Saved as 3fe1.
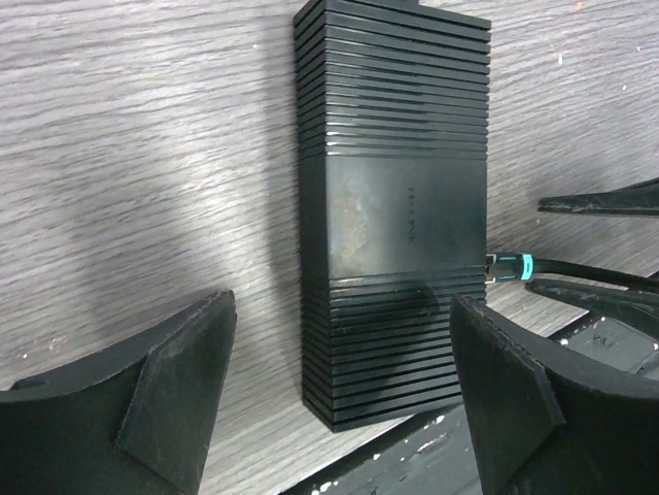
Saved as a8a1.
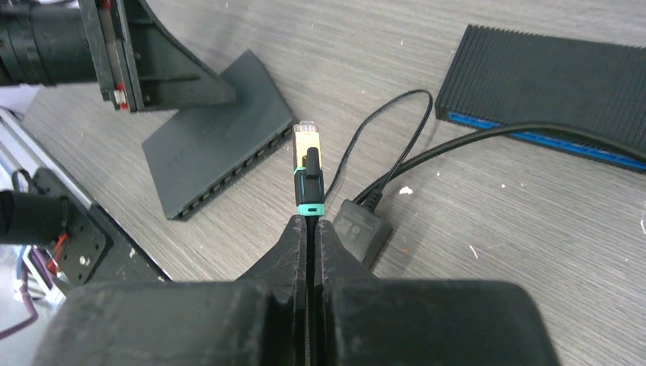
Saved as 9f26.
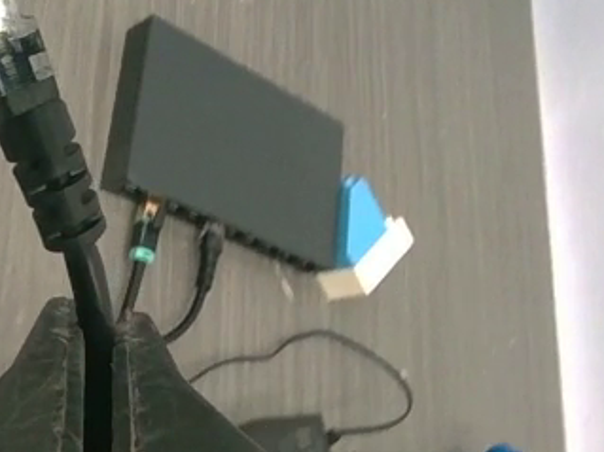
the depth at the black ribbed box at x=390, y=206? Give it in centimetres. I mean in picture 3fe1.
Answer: That's 14.7 cm.
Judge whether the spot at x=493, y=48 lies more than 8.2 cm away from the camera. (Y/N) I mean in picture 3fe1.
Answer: Y
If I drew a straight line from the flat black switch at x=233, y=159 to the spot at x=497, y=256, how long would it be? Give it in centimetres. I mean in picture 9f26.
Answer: Around 31.0 cm, point to point.
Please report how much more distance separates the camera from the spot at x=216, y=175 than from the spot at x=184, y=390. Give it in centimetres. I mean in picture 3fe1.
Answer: The spot at x=216, y=175 is farther by 4.2 cm.
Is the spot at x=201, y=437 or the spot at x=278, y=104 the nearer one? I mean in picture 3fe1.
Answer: That's the spot at x=201, y=437.
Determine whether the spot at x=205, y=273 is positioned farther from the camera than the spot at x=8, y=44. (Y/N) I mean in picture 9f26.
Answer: Y
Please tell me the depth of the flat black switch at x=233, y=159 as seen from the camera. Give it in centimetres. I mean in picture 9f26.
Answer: It's about 46.2 cm away.
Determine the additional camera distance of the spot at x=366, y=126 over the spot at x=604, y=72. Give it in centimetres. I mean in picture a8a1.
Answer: 8.5 cm behind.
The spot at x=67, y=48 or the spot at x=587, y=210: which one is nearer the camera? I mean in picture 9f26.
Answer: Going with the spot at x=67, y=48.
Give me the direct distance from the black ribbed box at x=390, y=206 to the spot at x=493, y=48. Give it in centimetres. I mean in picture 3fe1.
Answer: 10.0 cm
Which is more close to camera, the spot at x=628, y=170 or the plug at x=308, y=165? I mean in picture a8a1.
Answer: The plug at x=308, y=165 is the nearer one.
